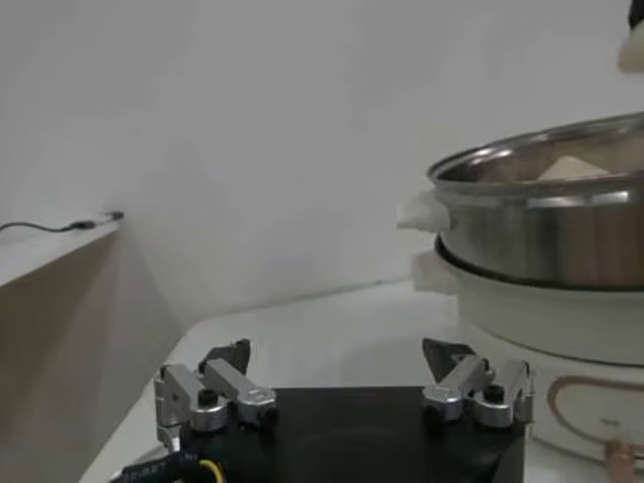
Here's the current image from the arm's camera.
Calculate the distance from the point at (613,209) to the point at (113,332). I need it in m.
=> around 0.796 m
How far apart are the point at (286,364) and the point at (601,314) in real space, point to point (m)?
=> around 0.387 m
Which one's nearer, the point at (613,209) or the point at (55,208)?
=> the point at (613,209)
